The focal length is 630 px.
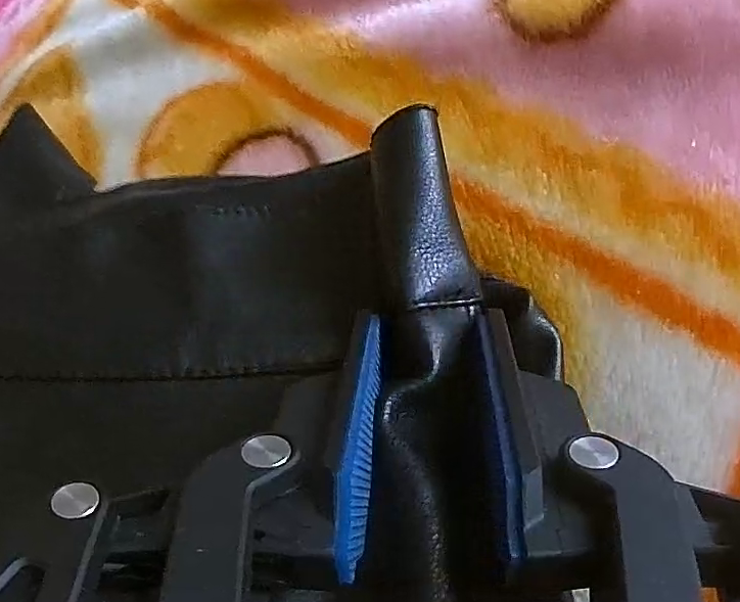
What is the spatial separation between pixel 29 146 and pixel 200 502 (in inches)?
8.62

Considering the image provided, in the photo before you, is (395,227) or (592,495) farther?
(395,227)

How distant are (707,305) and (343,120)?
0.392 feet

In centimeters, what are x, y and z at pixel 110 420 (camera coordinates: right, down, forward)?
(-6.8, 3.3, 15.4)

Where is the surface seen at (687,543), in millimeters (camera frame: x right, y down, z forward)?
(35, 30, 63)

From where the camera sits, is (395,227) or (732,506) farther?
(395,227)

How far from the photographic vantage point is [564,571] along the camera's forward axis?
0.070 meters

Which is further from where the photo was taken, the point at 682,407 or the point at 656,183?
the point at 656,183

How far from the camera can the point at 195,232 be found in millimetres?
171

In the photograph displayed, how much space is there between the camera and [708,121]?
13.5cm

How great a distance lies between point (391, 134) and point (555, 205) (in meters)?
0.043

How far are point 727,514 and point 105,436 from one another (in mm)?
140

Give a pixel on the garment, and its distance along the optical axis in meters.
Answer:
(28,325), 0.175 meters

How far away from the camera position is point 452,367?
0.119 m

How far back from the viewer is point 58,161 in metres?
0.228

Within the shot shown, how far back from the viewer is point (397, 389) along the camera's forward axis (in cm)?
11.9

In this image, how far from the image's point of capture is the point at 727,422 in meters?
0.106

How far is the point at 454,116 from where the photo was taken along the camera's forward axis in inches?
6.66
